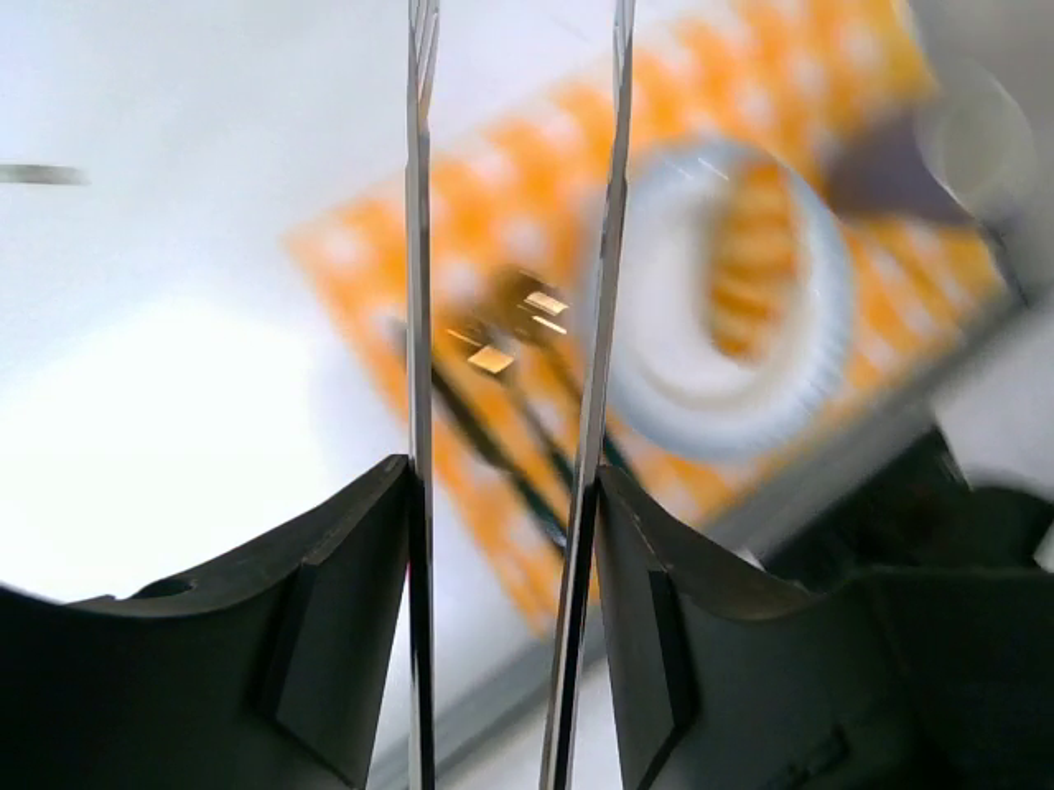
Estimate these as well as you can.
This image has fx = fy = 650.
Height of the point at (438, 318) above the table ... 0.000 metres
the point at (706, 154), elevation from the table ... 0.016 metres
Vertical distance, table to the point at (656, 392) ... 0.026 metres
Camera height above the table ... 0.396 metres
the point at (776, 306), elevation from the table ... 0.018 metres
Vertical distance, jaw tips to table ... 0.252 metres
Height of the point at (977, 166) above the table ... 0.081 metres
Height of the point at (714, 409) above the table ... 0.019 metres
